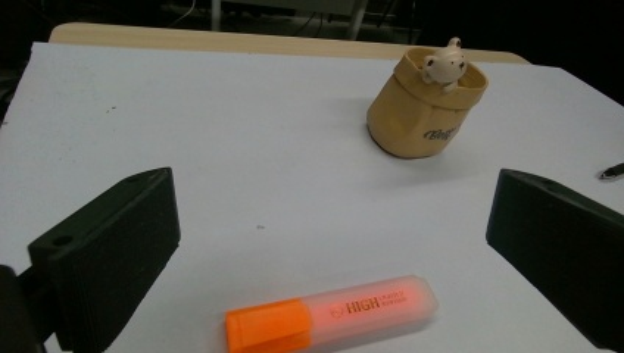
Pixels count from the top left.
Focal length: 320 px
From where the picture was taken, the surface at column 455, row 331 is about 7.5 inches away.
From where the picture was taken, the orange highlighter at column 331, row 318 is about 6.6 inches away.
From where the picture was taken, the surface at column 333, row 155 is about 10.9 inches away.
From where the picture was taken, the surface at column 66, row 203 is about 7.4 inches away.
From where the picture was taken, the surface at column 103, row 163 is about 8.4 inches away.
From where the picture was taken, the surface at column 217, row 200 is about 8.5 inches away.
